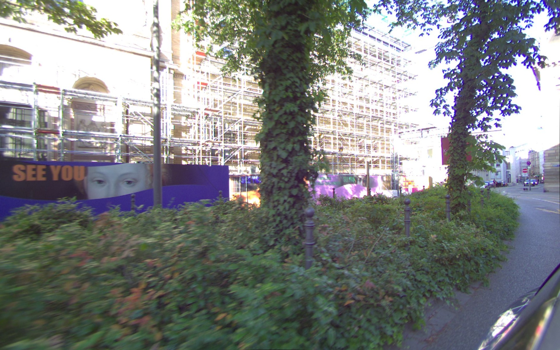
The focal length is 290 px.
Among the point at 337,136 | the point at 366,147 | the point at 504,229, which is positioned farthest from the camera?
the point at 366,147

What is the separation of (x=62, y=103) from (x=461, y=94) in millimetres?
17033

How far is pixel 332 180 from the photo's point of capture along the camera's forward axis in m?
19.7

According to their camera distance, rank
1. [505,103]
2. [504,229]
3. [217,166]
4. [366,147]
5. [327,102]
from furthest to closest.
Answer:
1. [366,147]
2. [217,166]
3. [504,229]
4. [505,103]
5. [327,102]

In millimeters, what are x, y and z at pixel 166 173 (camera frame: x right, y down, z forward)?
(-3231, 59, 8511)

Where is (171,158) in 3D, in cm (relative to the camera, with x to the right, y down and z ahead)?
(-723, -90, 2004)

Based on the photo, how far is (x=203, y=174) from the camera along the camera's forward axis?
9.14 m

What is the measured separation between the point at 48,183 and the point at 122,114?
9755 mm

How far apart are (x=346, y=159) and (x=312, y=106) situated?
2811 centimetres

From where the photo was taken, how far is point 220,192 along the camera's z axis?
9106mm

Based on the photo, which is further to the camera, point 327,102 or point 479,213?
point 479,213

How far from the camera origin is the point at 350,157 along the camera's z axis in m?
31.6

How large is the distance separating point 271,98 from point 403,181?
2527 centimetres

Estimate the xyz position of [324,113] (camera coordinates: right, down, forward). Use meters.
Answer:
(4.73, -5.51, 28.62)

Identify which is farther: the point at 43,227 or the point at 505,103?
the point at 505,103

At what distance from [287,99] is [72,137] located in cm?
1766

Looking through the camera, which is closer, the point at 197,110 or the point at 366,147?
the point at 197,110

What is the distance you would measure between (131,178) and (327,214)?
17.6 feet

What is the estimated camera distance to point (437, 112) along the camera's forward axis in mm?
7867

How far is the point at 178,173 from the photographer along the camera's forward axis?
28.4ft

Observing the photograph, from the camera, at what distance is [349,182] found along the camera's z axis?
20792mm

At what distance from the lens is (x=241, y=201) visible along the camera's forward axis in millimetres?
3854

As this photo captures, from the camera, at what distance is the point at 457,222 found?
6.24 meters
